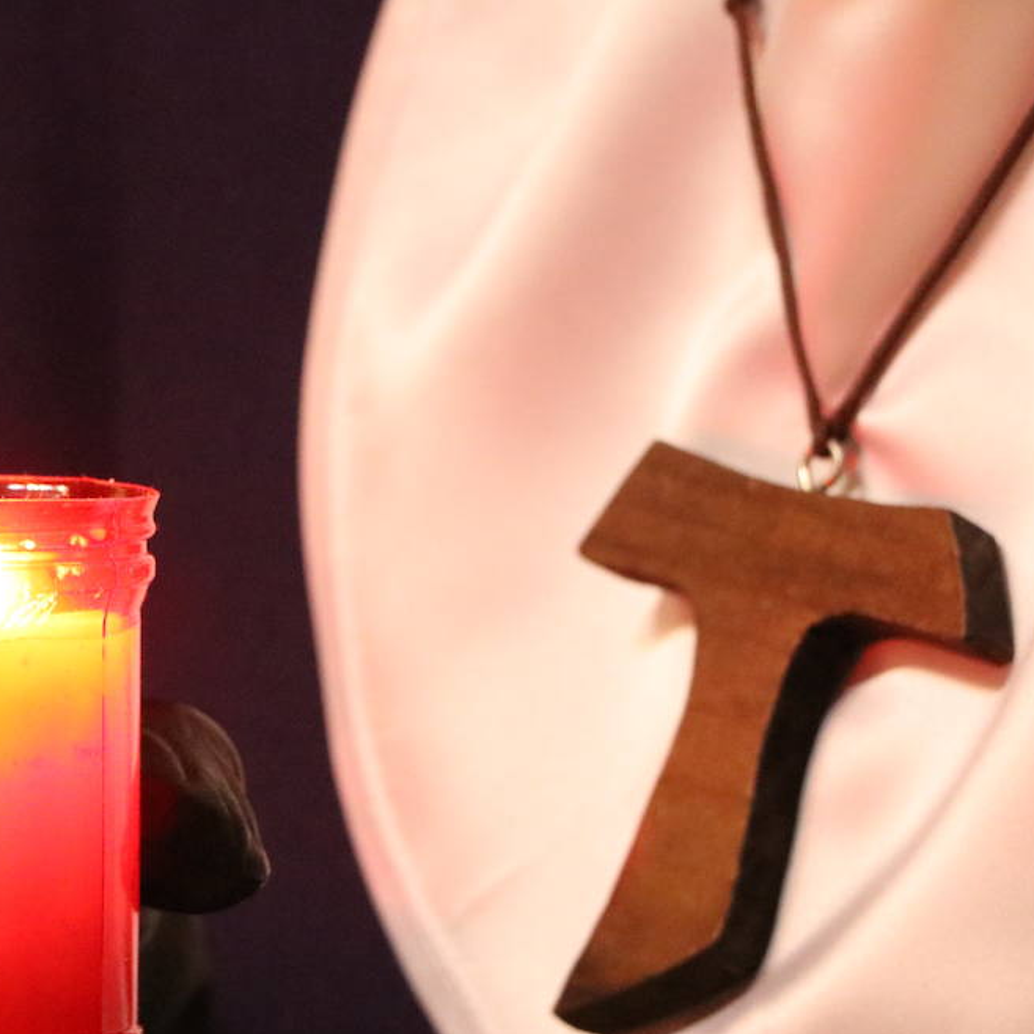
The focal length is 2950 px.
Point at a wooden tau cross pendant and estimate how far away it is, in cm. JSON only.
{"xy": [753, 706], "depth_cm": 45.7}
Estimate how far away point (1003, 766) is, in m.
0.430
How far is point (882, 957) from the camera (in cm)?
43.6
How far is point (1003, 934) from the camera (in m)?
0.428
